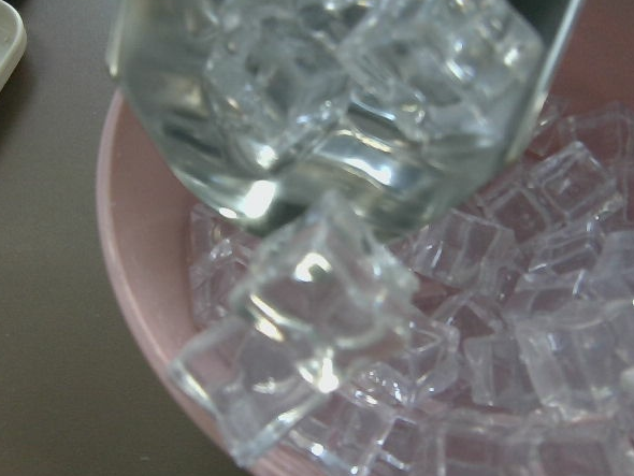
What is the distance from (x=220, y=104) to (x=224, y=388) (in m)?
0.052

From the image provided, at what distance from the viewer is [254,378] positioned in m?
0.083

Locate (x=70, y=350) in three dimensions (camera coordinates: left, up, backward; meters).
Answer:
(0.100, -0.046, -0.203)

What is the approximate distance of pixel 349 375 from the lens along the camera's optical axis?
8.5 centimetres

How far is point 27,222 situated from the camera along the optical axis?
0.743 feet

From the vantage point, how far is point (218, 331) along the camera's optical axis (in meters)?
0.090

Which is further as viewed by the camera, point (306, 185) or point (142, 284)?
point (142, 284)

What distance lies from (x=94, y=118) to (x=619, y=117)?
0.778 feet

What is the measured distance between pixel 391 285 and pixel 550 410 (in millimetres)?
50

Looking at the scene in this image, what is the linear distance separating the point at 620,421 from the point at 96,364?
0.595ft

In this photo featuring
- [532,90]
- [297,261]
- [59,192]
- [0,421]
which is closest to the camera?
[297,261]

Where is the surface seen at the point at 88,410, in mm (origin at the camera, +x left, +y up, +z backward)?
(89, -67, -194)

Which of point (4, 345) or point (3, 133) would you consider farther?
point (3, 133)

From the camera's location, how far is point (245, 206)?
0.101m

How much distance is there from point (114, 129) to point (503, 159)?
0.098 meters

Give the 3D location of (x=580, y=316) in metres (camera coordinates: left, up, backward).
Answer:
(-0.065, -0.019, -0.123)

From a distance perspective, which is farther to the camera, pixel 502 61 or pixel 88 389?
pixel 88 389

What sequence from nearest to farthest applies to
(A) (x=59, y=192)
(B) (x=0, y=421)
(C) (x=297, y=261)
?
(C) (x=297, y=261), (B) (x=0, y=421), (A) (x=59, y=192)

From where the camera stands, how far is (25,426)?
19.1 cm

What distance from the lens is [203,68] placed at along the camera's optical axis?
10.0 centimetres

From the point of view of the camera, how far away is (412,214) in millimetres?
94

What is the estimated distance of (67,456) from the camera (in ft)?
0.613

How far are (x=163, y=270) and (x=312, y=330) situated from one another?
0.073 m
